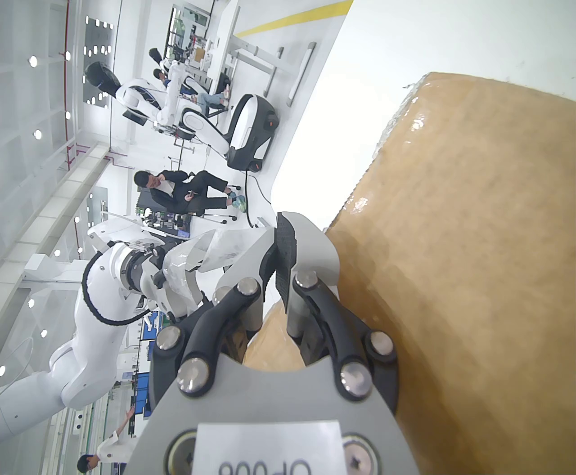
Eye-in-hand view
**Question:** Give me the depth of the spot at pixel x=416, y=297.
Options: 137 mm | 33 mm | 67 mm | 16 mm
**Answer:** 67 mm

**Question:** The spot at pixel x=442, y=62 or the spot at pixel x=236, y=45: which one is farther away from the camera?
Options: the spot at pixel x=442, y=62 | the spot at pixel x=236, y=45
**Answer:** the spot at pixel x=236, y=45

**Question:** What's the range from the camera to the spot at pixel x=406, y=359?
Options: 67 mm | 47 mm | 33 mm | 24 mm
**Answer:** 67 mm

